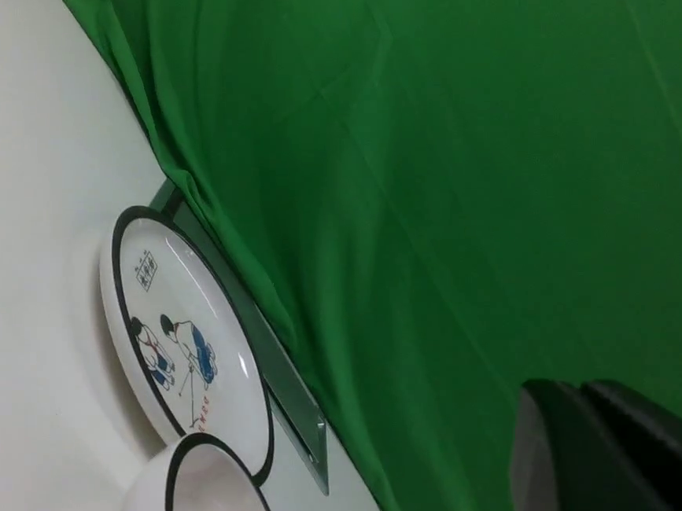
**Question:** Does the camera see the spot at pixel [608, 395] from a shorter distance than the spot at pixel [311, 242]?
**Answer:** Yes.

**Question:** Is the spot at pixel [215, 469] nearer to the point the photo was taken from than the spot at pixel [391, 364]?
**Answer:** Yes.

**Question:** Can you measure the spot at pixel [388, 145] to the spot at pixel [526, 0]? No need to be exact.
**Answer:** A string stretched from the spot at pixel [388, 145] to the spot at pixel [526, 0] would measure 7in.

